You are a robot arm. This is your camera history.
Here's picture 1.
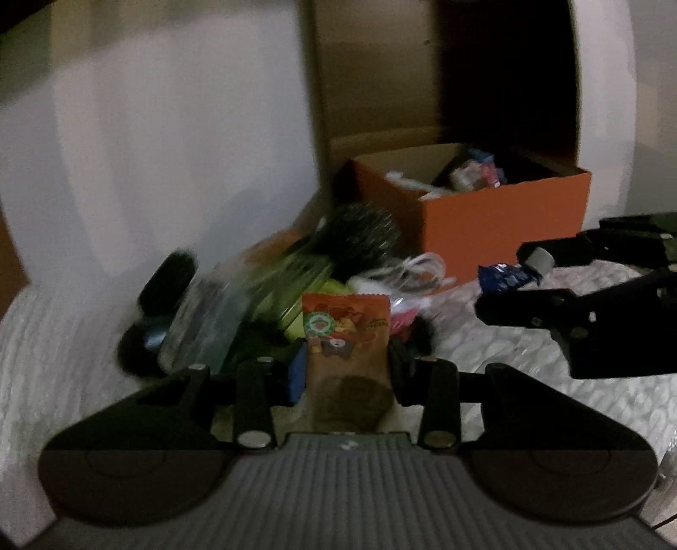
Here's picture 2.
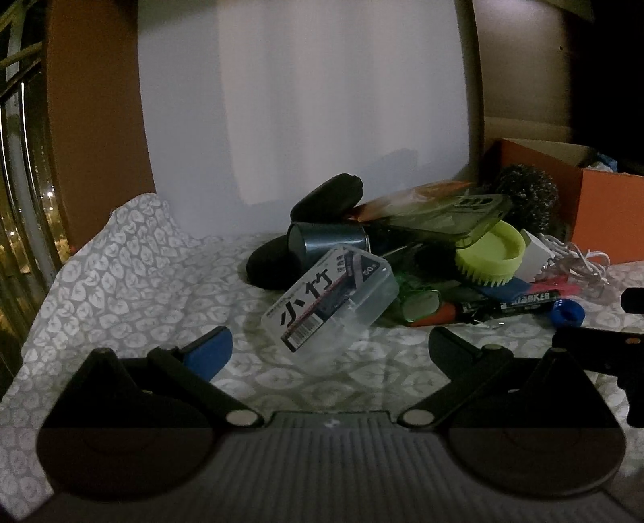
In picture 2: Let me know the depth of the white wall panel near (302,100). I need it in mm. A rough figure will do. Roughly 360 mm
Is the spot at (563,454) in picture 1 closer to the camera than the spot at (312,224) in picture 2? Yes
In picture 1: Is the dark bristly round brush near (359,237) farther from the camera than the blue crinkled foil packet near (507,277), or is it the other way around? The dark bristly round brush
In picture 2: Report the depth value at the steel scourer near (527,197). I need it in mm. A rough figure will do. Roughly 236 mm
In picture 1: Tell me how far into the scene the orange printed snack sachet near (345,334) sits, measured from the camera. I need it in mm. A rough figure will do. Roughly 147 mm
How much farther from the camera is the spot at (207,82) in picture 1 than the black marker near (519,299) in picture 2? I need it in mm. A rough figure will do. 113 mm
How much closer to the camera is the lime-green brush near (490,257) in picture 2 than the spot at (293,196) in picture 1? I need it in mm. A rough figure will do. 237 mm
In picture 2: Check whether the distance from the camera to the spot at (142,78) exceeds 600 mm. No
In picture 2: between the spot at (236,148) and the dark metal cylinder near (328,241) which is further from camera The spot at (236,148)
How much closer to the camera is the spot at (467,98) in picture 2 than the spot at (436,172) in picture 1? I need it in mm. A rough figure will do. 113 mm
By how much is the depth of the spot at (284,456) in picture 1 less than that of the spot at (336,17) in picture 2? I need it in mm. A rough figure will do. 252 mm
